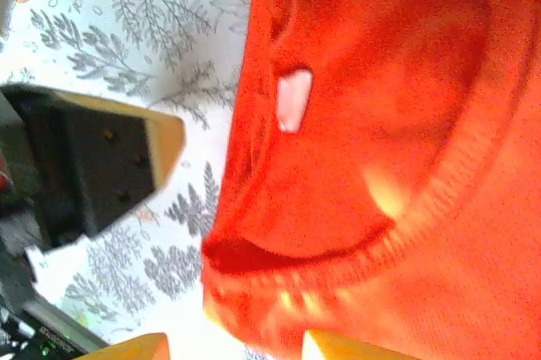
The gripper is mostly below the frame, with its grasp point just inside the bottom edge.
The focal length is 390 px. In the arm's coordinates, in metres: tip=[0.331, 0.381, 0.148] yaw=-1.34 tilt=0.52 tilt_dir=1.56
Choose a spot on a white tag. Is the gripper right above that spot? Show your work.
White tag: at (294, 99)
Where the gripper would land: (343, 213)
Gap right in the image ≈ -0.025 m
Gap up in the image ≈ 0.051 m
Image right, in the arm's axes = (cos(yaw), sin(yaw)) = (cos(-1.34), sin(-1.34)) = (0.229, -0.973)
Image up, in the arm's axes = (-sin(yaw), cos(yaw)) = (0.973, 0.229)
Move = gap right × image right + gap up × image up = -0.025 × (0.229, -0.973) + 0.051 × (0.973, 0.229) = (0.044, 0.036) m
Goal = tip + move = (0.331, 0.381) + (0.044, 0.036) = (0.375, 0.417) m
Length of the move = √(0.044² + 0.036²) = 0.057 m
Lined up (within 0.02 m)? 0.057 ≥ 0.02, so no
